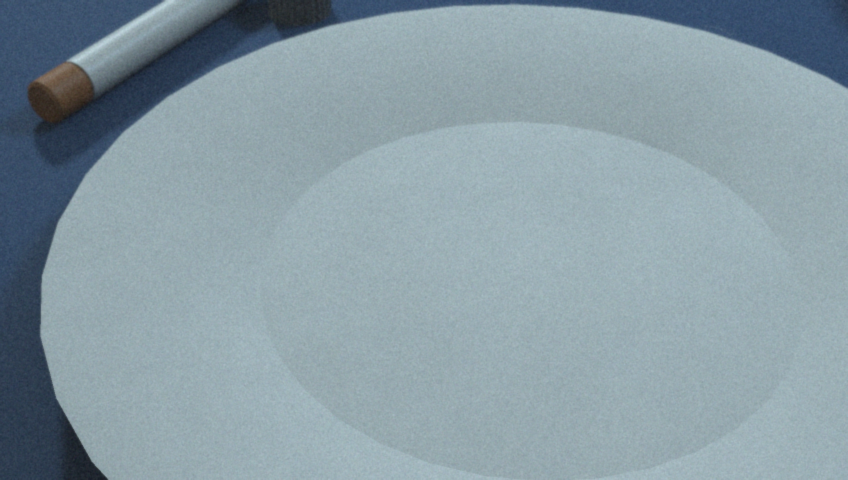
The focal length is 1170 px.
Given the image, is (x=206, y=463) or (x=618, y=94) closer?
(x=206, y=463)

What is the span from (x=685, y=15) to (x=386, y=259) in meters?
0.173

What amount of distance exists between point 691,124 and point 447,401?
13.1 cm

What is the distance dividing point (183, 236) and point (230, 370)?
0.162 ft

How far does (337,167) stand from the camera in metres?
0.338

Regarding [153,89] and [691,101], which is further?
[153,89]

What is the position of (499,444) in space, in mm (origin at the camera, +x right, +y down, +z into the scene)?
(17, 45, 258)

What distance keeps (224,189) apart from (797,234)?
154mm

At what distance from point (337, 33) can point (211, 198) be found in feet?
0.277

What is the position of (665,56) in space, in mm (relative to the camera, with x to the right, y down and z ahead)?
(76, -57, 368)

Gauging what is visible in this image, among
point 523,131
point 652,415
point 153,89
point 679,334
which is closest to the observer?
point 652,415

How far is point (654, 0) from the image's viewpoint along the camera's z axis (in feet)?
1.396

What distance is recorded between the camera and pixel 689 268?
11.96 inches

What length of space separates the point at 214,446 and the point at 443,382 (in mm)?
56

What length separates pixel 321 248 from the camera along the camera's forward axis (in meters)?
0.310

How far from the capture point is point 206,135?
33.5cm

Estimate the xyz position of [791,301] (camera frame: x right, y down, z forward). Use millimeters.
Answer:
(92, 15, 294)

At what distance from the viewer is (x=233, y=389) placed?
0.263 metres

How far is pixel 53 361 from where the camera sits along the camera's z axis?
10.23 inches

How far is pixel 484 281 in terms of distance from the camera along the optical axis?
30.0 centimetres

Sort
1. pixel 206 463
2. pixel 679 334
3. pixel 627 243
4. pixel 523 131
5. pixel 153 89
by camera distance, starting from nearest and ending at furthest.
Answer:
pixel 206 463 < pixel 679 334 < pixel 627 243 < pixel 523 131 < pixel 153 89

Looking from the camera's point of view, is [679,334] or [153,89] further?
[153,89]

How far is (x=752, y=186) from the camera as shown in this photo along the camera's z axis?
0.329 m
